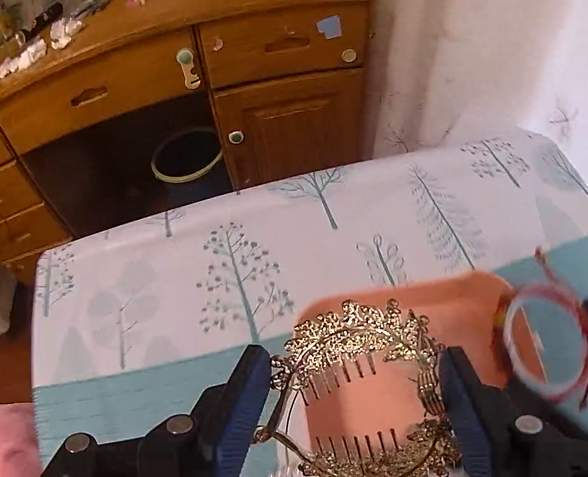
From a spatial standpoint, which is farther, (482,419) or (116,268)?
(116,268)

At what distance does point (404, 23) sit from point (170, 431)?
26.20 inches

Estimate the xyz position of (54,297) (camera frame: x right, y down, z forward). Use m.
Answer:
(-0.283, 0.063, 0.362)

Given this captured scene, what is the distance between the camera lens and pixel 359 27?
68.4 centimetres

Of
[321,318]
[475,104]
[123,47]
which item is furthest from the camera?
[123,47]

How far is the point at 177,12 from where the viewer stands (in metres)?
0.626

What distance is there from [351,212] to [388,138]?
1.355 ft

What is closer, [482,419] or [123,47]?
[482,419]

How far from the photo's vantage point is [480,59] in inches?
17.33

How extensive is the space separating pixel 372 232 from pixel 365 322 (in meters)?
0.256

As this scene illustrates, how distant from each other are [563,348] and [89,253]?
53.0cm

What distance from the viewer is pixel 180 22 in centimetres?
60.4

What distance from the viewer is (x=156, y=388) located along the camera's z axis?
30.3cm

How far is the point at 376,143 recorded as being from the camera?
0.826 m

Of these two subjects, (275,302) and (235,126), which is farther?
(235,126)

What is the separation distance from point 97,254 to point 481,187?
1.537 ft

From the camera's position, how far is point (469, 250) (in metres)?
0.362

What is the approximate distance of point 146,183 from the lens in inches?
45.70

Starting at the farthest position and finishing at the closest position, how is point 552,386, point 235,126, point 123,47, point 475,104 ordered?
point 235,126 > point 123,47 > point 475,104 > point 552,386

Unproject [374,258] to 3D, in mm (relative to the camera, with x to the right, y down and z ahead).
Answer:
(81, 19, 365)

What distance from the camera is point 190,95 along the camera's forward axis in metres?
0.802

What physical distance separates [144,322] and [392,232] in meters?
0.272

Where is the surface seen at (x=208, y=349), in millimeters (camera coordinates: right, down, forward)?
(-81, 99, 322)
